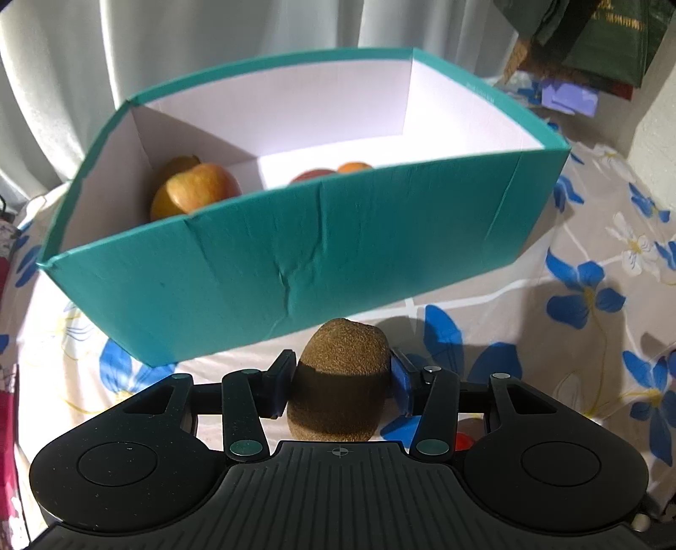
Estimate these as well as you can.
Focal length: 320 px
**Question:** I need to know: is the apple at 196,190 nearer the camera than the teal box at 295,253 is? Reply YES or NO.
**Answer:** NO

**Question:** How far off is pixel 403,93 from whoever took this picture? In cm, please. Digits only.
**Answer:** 29.0

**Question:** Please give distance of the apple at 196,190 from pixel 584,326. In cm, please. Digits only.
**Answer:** 29.6

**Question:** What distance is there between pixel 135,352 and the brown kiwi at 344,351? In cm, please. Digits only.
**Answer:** 12.5

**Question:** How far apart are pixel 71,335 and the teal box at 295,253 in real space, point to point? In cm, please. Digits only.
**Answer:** 20.9

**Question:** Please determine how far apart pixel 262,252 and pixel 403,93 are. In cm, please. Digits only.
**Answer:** 26.8

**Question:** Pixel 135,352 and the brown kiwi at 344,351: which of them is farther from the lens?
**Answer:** pixel 135,352

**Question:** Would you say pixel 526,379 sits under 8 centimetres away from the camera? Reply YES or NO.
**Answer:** NO

